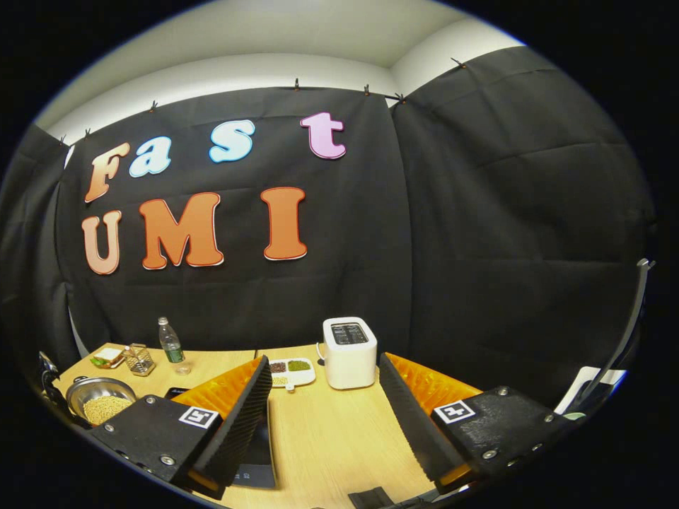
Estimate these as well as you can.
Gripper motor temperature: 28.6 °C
What's the z-distance of the small divided dish at (288, 372) from the camera? Measure in m.

0.567m

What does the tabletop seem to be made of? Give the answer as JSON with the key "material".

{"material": "wood"}

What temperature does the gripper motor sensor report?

28.6 °C

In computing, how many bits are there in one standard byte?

Eight bits

How much distance separates the camera from point (199, 292)? Measure in m.

0.767m

Point (344, 255) — depth? Measure in m.

0.953m

Can you tell how far point (320, 284) is from the camera? Measure in m.

0.920m

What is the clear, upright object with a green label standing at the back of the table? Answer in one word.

Bottle

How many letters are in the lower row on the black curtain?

Three letters

